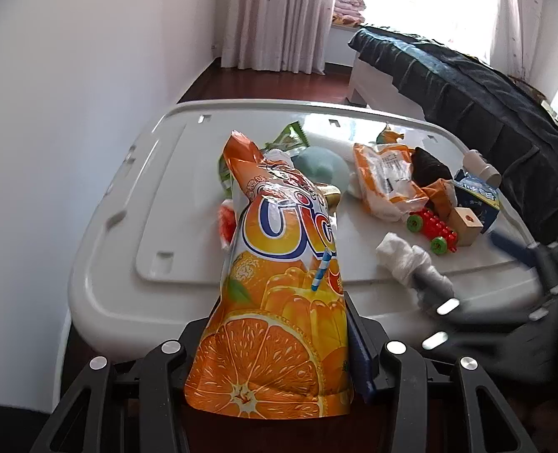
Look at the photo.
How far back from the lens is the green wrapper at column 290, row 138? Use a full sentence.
The depth of the green wrapper at column 290, row 138 is 29.9 cm.
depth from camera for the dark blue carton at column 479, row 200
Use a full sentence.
The dark blue carton at column 479, row 200 is at a depth of 26.0 cm.
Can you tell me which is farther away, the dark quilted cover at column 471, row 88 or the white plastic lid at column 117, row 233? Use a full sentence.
Of the dark quilted cover at column 471, row 88 and the white plastic lid at column 117, row 233, the one with the larger depth is the dark quilted cover.
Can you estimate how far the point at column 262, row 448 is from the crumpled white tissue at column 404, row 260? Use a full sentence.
The distance separating the crumpled white tissue at column 404, row 260 and the point at column 262, row 448 is roughly 41.3 cm.
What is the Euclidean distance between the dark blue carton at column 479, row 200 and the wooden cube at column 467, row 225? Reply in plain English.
Straight-line distance, the dark blue carton at column 479, row 200 to the wooden cube at column 467, row 225: 6.5 cm.
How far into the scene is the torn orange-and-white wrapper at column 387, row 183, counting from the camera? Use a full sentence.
From where the picture was taken, the torn orange-and-white wrapper at column 387, row 183 is about 26.9 cm away.
